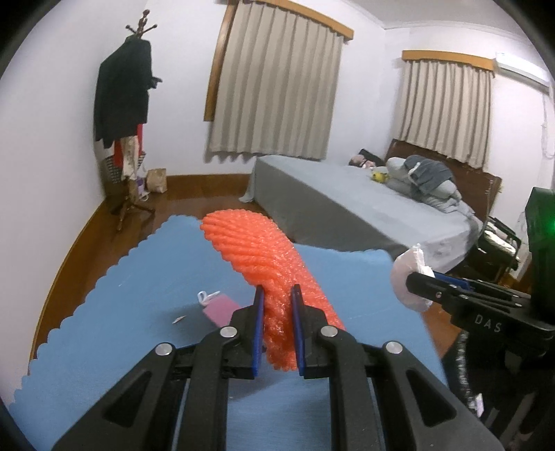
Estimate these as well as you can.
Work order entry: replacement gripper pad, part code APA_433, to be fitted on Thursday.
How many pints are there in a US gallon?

There are 8 pints in a US gallon.

Is the spot at (299, 250) further away from the camera than the point @ (219, 309)? (Y/N)

Y

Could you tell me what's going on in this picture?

Black robotic grippers reach in over a blue surface with an orange-red cloth and a few small items on it, in a bedroom with a bed, curtained windows and a coat stand.

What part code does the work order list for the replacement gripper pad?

The part code listed is APA_433.

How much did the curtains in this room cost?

Can't tell from the photo.

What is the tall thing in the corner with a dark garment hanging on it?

It is a coat stand with a dark jacket on it.

